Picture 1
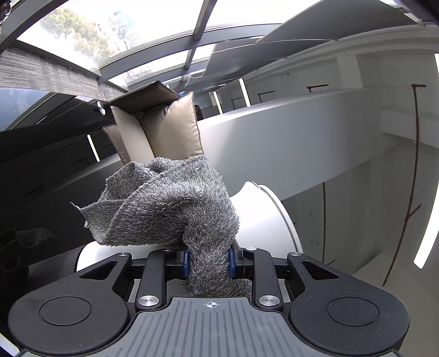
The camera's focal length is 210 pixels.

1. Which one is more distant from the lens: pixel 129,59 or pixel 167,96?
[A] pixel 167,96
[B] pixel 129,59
B
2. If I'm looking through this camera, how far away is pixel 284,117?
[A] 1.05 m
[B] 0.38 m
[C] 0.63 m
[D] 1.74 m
D
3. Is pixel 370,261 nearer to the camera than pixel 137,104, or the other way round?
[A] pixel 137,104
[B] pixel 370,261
A
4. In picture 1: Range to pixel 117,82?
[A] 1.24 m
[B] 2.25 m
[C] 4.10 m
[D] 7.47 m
B
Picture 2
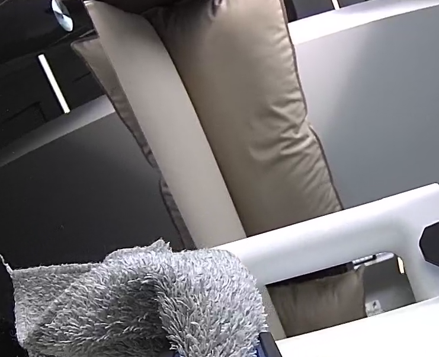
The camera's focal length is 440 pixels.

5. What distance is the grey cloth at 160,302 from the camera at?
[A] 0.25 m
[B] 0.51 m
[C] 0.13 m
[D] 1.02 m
C
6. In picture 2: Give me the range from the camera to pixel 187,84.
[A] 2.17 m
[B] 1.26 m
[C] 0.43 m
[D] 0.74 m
B
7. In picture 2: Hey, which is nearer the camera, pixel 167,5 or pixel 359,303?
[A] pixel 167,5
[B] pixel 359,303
A
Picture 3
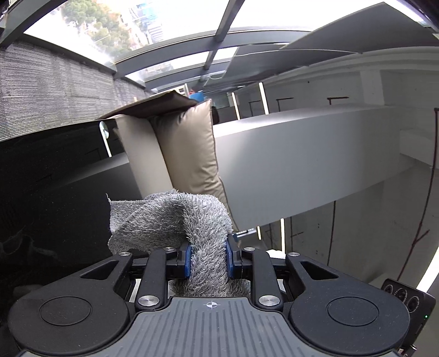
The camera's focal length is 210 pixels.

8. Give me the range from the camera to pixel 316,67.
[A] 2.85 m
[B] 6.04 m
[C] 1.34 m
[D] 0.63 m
A
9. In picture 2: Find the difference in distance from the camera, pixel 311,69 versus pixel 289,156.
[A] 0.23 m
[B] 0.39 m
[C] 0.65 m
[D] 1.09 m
A
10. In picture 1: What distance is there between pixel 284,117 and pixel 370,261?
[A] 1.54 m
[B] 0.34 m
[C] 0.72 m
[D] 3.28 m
D
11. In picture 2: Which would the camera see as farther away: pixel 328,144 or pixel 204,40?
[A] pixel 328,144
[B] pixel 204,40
A
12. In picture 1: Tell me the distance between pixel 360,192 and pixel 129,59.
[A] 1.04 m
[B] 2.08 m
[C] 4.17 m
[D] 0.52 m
C
